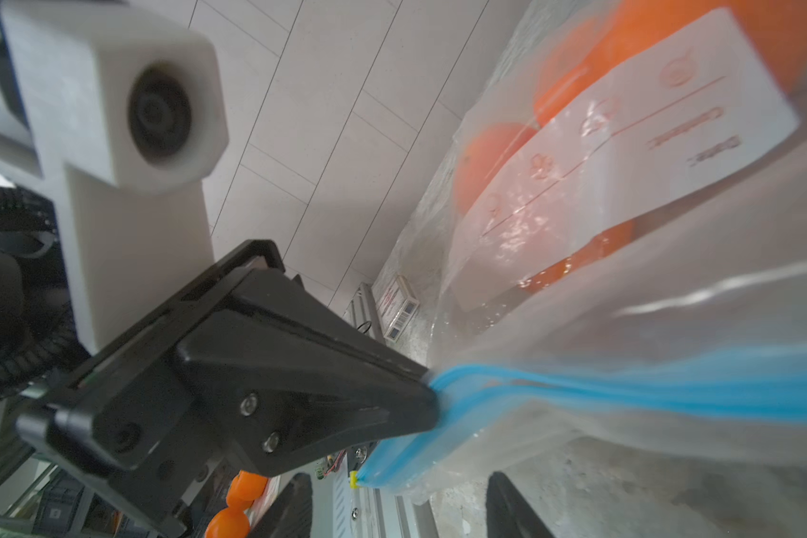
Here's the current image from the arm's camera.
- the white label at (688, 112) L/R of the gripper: Right.
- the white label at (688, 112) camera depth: 5 in.
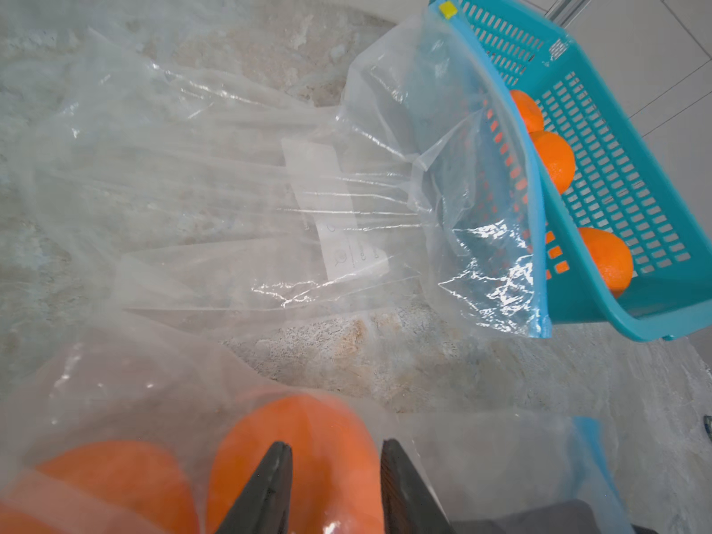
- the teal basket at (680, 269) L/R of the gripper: Right.
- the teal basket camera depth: 12 in.
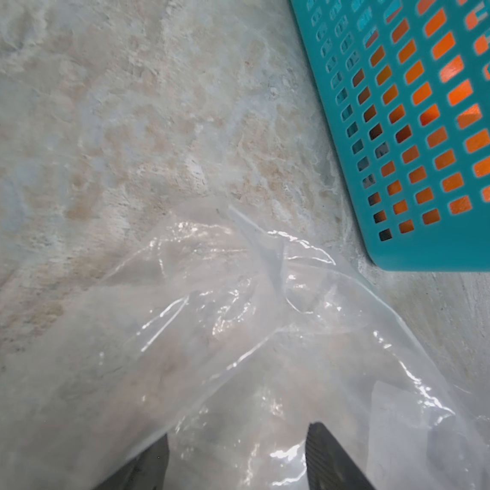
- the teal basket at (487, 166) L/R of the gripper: Right.
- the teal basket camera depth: 5 in.
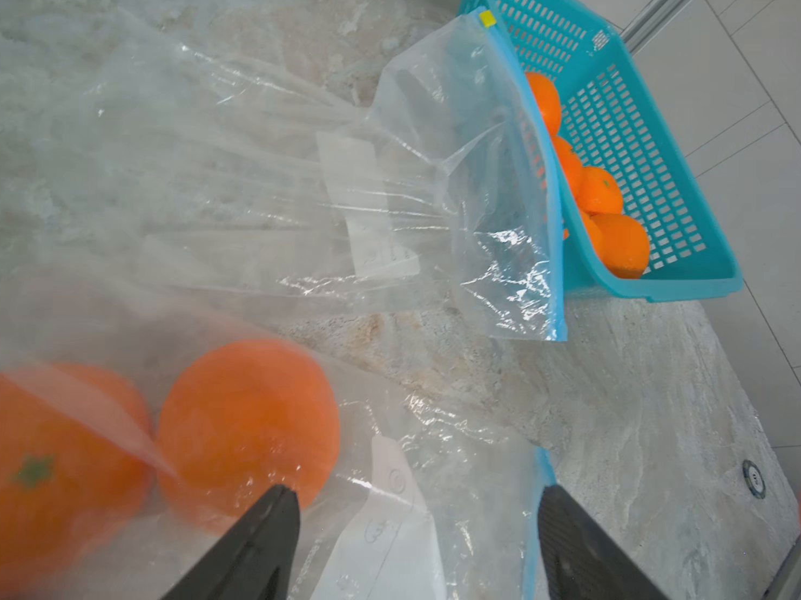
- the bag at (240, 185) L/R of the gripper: Left.
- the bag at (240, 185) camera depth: 10 in.
